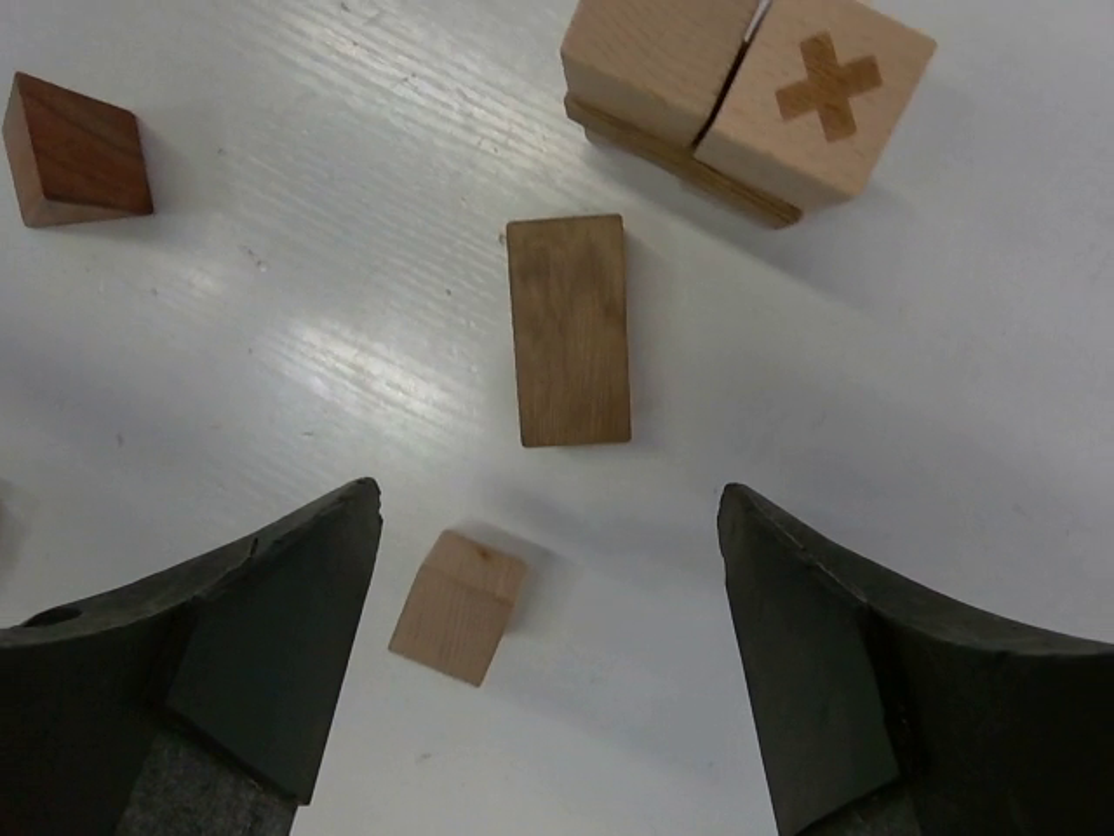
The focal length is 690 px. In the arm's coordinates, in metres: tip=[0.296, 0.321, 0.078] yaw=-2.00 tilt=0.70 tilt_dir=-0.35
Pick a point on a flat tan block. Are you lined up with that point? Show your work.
Flat tan block: pixel (568, 352)
Where the gripper would land if lowered vertically: (562, 459)
Gap right in the image ≈ 0.001 m
Gap up in the image ≈ 0.029 m
Image right, in the arm's axes = (cos(yaw), sin(yaw)) = (cos(-2.00), sin(-2.00)) = (-0.416, -0.909)
Image up, in the arm's axes = (-sin(yaw), cos(yaw)) = (0.909, -0.416)
Move = gap right × image right + gap up × image up = 0.001 × (-0.416, -0.909) + 0.029 × (0.909, -0.416) = (0.026, -0.013) m
Goal = tip + move = (0.296, 0.321) + (0.026, -0.013) = (0.322, 0.308) m
Distance to move = √(0.026² + (-0.013)²) = 0.029 m
Lined up (within 0.02 m)? 0.029 ≥ 0.02, so no
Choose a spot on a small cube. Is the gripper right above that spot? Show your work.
Small cube: pixel (458, 605)
Where the gripper would land if lowered vertically: (562, 459)
Gap right in the image ≈ -0.030 m
Gap up in the image ≈ -0.042 m
Image right, in the arm's axes = (cos(yaw), sin(yaw)) = (cos(-2.00), sin(-2.00)) = (-0.416, -0.909)
Image up, in the arm's axes = (-sin(yaw), cos(yaw)) = (0.909, -0.416)
Move = gap right × image right + gap up × image up = -0.030 × (-0.416, -0.909) + (-0.042) × (0.909, -0.416) = (-0.026, 0.045) m
Goal = tip + move = (0.296, 0.321) + (-0.026, 0.045) = (0.270, 0.366) m
Distance to move = √((-0.026)² + 0.045²) = 0.052 m
Lined up (within 0.02 m)? 0.052 ≥ 0.02, so no
